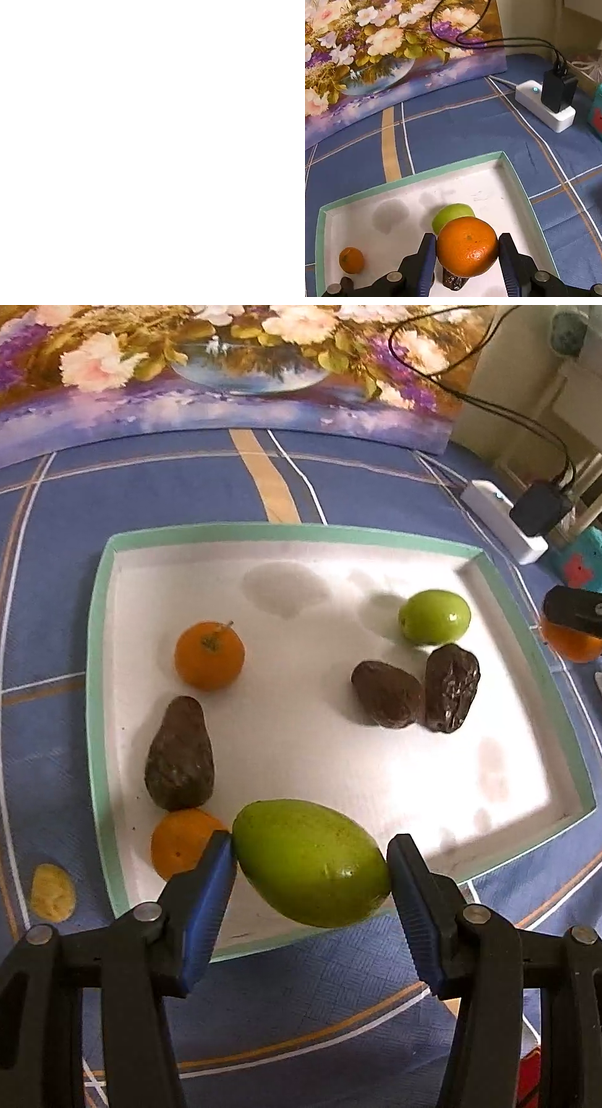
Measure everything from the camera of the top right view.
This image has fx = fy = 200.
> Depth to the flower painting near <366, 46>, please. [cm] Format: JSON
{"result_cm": 33.8}
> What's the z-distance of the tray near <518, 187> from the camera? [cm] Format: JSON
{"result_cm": 22.6}
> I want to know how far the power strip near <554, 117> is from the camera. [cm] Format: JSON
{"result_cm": 29.2}
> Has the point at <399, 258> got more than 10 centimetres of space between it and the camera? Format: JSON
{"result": true}
